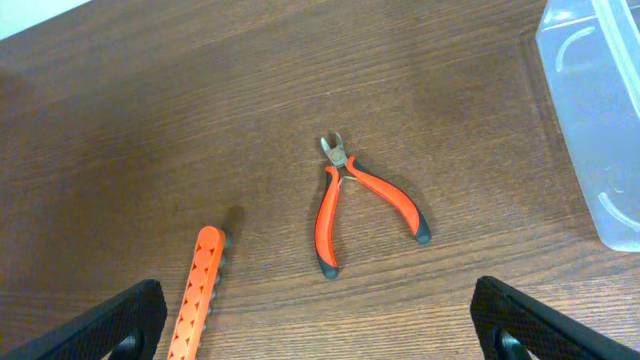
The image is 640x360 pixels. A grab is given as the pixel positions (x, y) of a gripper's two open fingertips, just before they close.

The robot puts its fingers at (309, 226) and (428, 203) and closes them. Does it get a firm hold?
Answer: Yes

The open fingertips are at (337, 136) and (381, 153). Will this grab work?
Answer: No

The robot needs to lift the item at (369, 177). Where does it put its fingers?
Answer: [[305, 229], [417, 187]]

